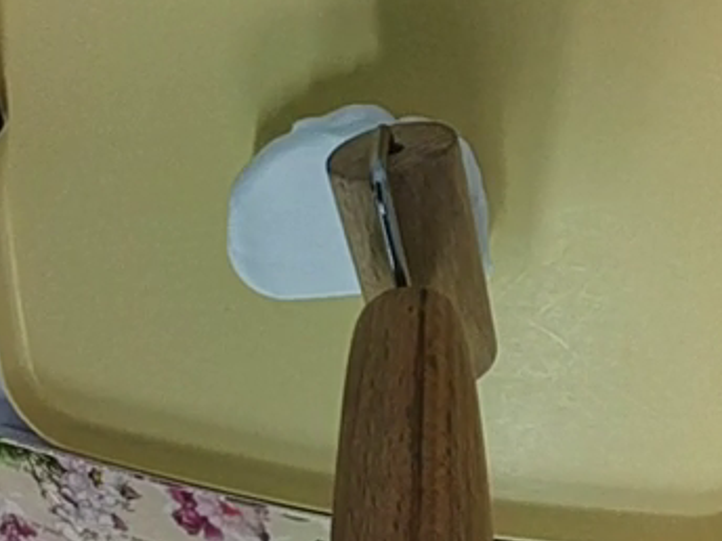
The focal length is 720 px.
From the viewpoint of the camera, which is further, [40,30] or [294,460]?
[294,460]

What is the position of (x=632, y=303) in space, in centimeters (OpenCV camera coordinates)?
(8.5, 1.1, 21.5)

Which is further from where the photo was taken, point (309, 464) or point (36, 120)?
point (309, 464)

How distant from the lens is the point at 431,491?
0.312ft

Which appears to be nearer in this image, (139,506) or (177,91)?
(177,91)

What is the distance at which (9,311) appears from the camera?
0.272 m

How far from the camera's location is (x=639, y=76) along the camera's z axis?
0.191 m

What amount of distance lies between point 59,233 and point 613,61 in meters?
0.200

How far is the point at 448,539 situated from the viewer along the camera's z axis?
0.089 meters

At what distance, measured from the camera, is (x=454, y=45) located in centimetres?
20.0

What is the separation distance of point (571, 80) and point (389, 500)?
0.144m

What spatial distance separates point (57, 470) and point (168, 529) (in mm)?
57

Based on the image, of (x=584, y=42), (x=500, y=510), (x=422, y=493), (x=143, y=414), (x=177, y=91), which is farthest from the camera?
(x=143, y=414)

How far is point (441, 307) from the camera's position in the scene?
0.428ft

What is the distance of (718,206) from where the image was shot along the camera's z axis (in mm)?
198

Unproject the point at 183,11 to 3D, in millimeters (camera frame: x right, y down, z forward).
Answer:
(-57, -81, 214)

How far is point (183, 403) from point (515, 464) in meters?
0.125

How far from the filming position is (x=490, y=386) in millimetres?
236

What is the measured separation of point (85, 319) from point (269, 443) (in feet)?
0.279

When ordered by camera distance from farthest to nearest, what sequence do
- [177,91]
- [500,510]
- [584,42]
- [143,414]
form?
1. [143,414]
2. [500,510]
3. [177,91]
4. [584,42]

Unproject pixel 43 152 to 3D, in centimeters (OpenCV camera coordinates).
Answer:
(-11.6, -4.2, 24.4)

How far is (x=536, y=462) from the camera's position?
24.3 cm

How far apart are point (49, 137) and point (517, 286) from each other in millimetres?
170
